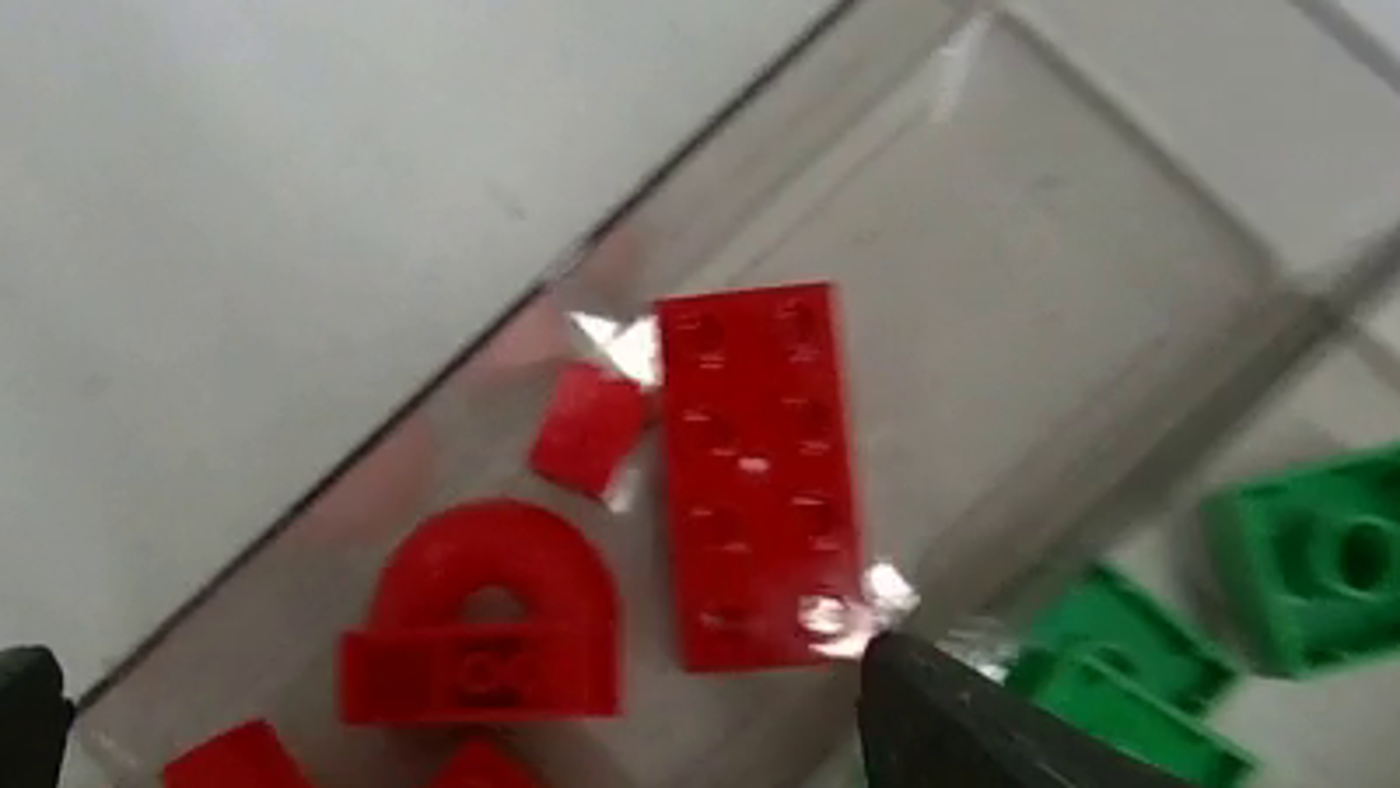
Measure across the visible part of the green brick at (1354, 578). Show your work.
Physical size ≈ 3.1 cm
Edge pixels: (1325, 464), (1375, 661)
Size in the image = √((1375 - 1325)² + (661 - 464)²) = 203 px
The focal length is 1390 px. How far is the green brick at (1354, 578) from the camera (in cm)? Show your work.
Depth = focal length × physical size / size in the image = 1390 × 3.1 / 203 = 21.2 cm
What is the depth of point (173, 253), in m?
0.274
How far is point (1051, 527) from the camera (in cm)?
24.0
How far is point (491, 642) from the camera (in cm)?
23.2
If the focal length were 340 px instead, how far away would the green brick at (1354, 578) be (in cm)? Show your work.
Depth = focal length × physical size / size in the image = 340 × 3.1 / 203 = 5.2 cm
